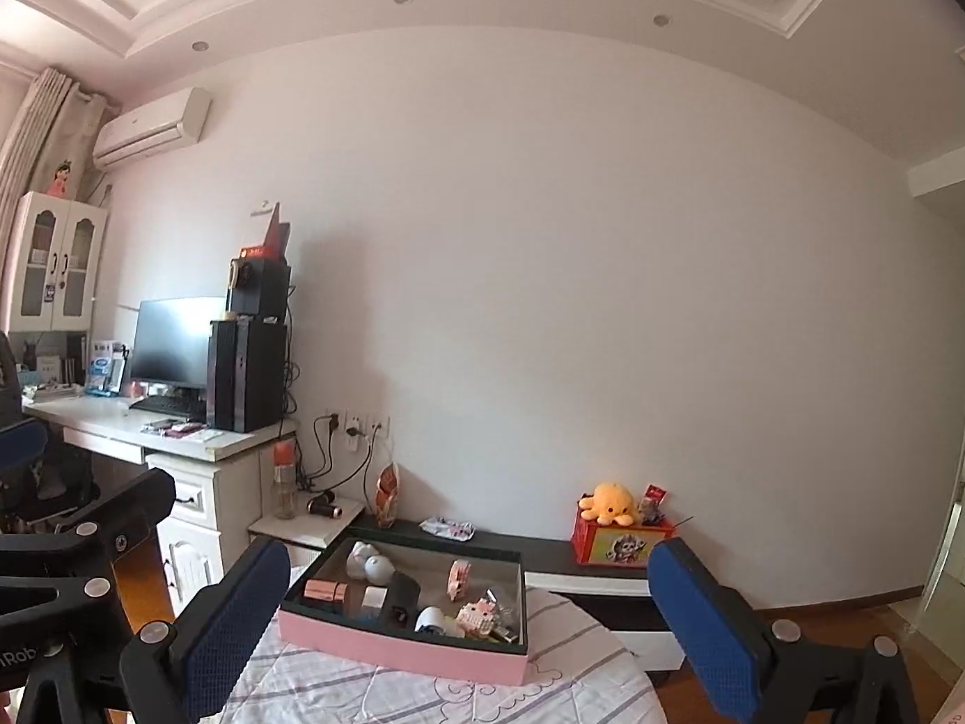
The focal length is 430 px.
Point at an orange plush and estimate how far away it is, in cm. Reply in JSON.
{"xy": [611, 503], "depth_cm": 134.8}
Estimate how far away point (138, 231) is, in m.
1.594
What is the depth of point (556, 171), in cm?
141.4
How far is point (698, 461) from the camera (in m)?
1.502
